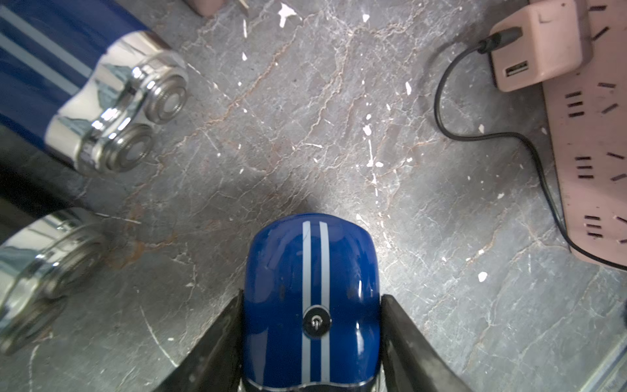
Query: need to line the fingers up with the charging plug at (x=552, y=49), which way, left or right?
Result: Right
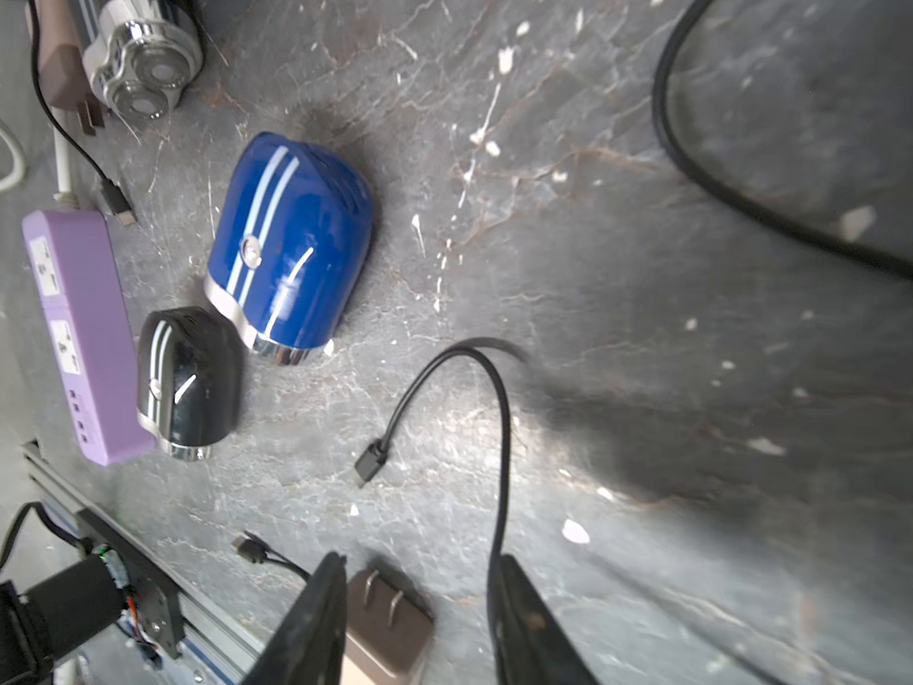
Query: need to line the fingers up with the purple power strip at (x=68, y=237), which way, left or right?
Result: Left
